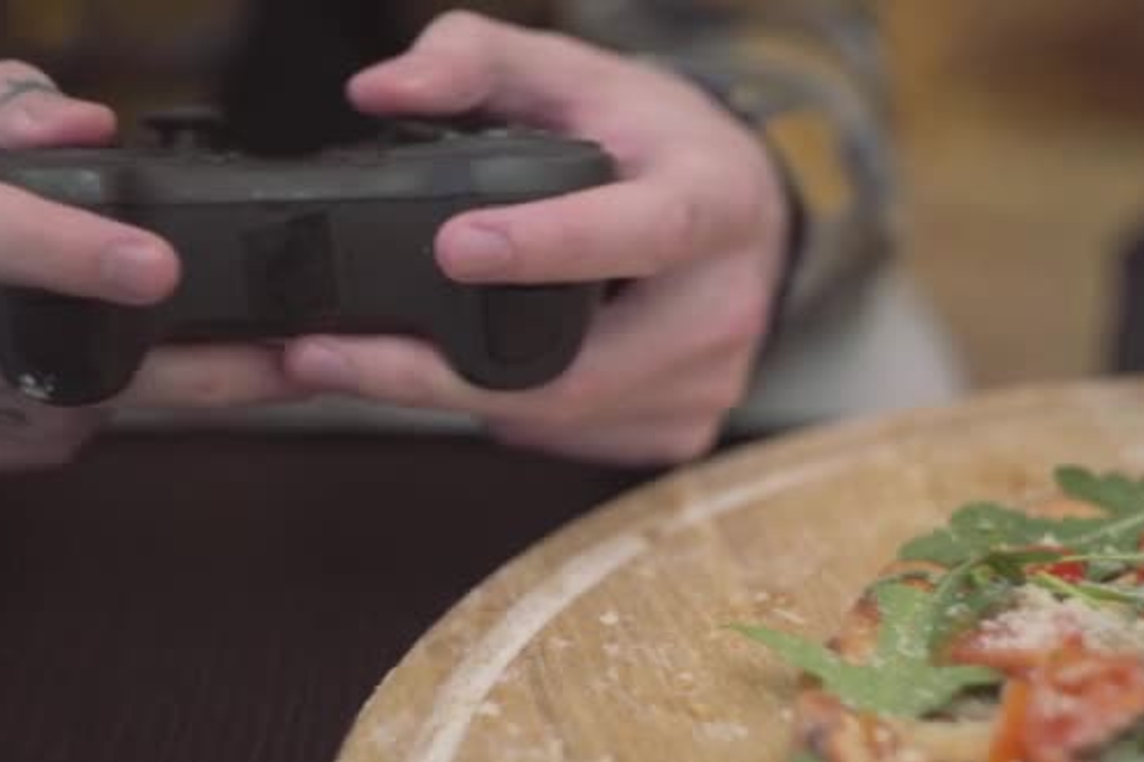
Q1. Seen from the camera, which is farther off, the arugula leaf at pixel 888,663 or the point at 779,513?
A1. point at 779,513

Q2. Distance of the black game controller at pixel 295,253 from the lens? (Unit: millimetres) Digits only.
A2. 567

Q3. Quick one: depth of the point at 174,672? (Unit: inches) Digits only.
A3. 23.1

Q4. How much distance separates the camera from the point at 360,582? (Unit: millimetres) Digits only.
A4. 645

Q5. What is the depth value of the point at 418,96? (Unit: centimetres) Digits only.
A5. 60.4

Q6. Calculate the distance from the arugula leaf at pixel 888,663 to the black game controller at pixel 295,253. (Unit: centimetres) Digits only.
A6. 15.6

